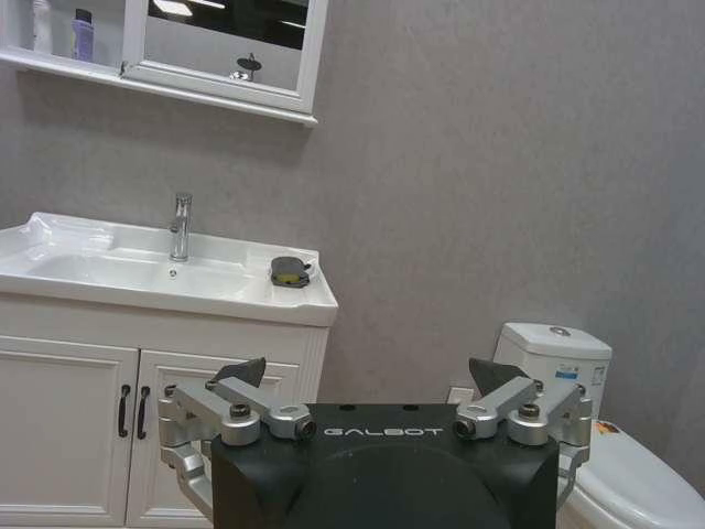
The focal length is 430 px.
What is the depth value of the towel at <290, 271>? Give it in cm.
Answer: Its depth is about 116.4 cm.
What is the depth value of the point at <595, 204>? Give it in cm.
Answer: Its depth is about 145.9 cm.
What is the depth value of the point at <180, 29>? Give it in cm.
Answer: Its depth is about 109.1 cm.
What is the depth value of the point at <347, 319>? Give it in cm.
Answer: Its depth is about 143.1 cm.
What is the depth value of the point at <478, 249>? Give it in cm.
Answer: Its depth is about 143.9 cm.
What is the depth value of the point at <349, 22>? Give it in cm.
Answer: Its depth is about 121.3 cm.
